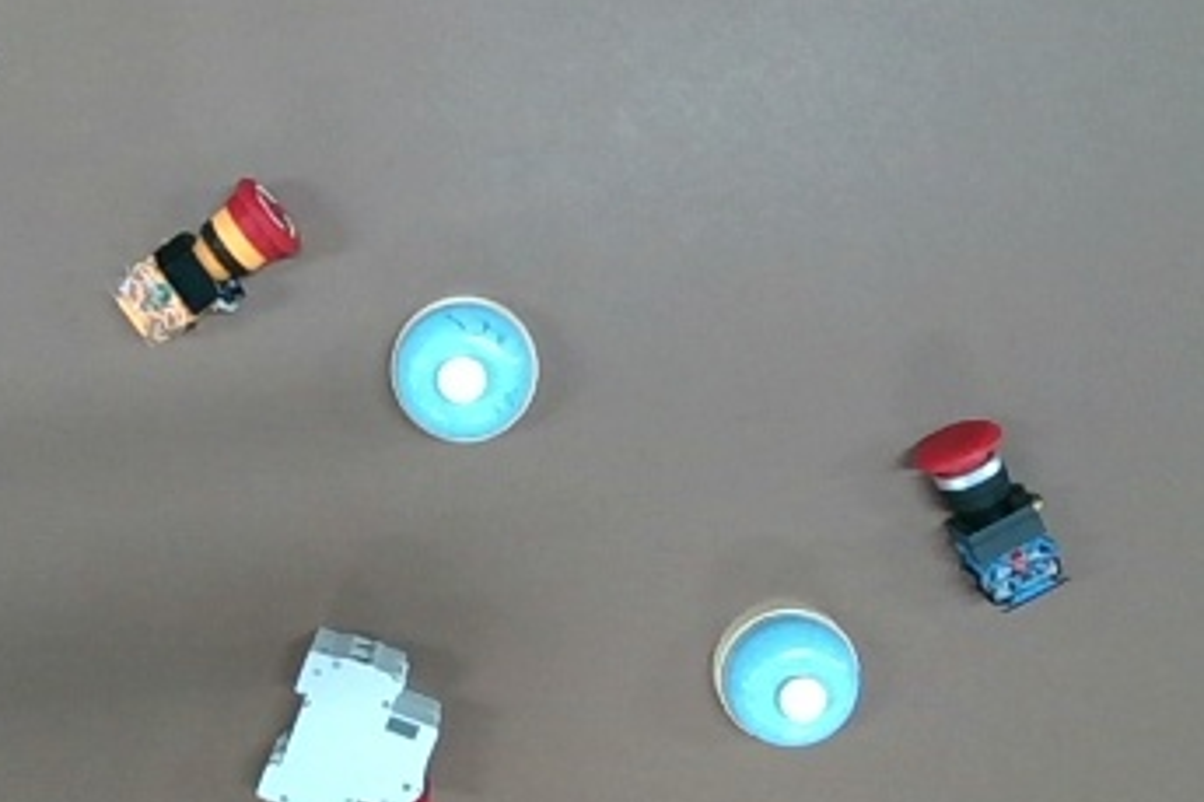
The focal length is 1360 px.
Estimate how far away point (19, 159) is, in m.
0.592
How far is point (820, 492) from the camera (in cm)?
60.8
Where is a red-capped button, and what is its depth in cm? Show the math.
Position in the image: (950, 453)
Edges: (916, 464), (1002, 435)
Apparent size = sqrt((1002 - 916)^2 + (464 - 435)^2) = 91 px
Real size: about 3.8 cm
Depth = focal length * real size / apparent size = 1360 * 3.8 / 91 = 56.8 cm
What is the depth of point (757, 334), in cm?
59.8
